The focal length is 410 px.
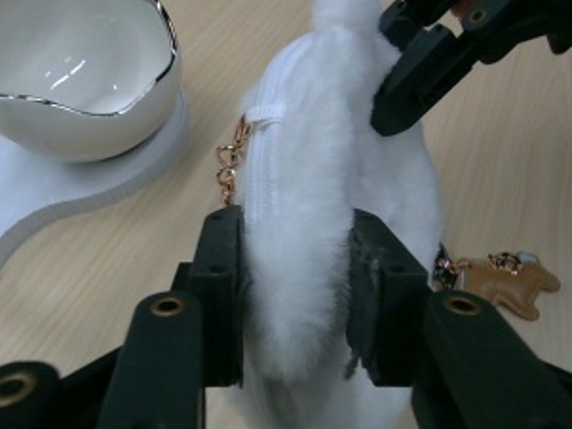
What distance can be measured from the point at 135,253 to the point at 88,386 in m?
0.21

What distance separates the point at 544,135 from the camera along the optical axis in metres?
0.31

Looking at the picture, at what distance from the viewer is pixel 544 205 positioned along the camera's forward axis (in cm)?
27.8

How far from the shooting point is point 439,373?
0.07m

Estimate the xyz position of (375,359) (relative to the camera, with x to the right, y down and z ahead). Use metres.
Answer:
(0.017, 0.028, 0.081)

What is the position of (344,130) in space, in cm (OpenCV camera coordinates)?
(1.8, -2.6, 12.6)

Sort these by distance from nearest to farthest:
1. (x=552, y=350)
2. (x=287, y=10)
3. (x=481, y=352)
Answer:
(x=481, y=352)
(x=552, y=350)
(x=287, y=10)

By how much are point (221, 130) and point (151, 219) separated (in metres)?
0.09

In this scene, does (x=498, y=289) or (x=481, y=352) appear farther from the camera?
(x=498, y=289)

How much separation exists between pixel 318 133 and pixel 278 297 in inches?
2.27

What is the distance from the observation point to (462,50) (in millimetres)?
146

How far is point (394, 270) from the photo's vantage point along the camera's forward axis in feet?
0.26

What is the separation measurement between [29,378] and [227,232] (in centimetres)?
4.8

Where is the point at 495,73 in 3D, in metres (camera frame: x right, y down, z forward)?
(0.174, -0.119, 0.356)

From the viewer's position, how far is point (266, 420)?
0.304 feet

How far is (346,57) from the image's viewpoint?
138 mm

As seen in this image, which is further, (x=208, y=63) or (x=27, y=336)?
(x=208, y=63)

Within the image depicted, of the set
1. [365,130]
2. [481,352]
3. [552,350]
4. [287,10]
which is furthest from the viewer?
[287,10]

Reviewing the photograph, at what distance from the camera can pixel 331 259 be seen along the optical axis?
0.09 metres

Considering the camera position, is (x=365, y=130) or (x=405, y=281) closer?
(x=405, y=281)

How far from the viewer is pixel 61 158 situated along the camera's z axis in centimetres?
25.5

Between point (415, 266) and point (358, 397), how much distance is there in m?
0.04

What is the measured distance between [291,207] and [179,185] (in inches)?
8.29
